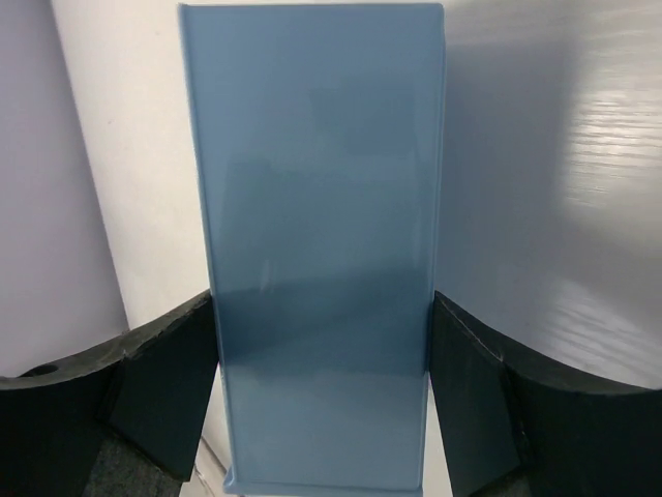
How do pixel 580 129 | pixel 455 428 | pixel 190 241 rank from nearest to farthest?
pixel 455 428, pixel 580 129, pixel 190 241

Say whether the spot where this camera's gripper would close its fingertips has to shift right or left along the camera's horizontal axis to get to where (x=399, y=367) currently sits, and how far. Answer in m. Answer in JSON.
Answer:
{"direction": "right", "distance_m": 0.025}

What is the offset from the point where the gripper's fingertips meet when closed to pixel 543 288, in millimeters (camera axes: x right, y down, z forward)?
(81, -3, 1)

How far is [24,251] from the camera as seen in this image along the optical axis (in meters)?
0.788

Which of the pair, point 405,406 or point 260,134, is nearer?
point 260,134

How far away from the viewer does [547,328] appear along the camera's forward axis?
15.3 centimetres

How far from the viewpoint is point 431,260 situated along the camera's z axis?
12.3 centimetres

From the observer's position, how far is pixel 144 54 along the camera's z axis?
1.313ft

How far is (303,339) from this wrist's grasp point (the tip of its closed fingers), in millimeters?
21

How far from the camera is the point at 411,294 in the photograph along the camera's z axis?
0.411 feet

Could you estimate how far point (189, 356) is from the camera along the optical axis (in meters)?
0.112

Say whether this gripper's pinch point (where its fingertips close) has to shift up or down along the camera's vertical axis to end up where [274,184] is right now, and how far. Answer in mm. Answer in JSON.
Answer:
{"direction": "up", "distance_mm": 37}

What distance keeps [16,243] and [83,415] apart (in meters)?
0.921

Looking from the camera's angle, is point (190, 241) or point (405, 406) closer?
point (405, 406)

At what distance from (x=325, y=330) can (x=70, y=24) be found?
709 mm

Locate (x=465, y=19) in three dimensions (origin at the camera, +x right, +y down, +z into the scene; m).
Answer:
(0.046, -0.082, 0.146)

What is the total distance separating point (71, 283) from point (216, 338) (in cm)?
89.5

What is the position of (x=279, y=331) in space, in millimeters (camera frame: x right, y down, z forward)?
(-20, 28, 132)

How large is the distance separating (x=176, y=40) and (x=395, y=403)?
1.108 ft

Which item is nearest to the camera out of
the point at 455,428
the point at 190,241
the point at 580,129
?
the point at 455,428

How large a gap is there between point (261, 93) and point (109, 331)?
3.266 feet

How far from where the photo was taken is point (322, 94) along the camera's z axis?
0.111 meters

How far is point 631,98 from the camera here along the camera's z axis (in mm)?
116

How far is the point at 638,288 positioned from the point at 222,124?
136 millimetres

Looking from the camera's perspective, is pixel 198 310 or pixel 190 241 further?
pixel 190 241

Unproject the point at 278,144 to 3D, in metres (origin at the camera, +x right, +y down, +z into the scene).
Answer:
(-0.017, -0.029, 0.115)

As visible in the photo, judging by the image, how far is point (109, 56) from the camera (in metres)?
0.493
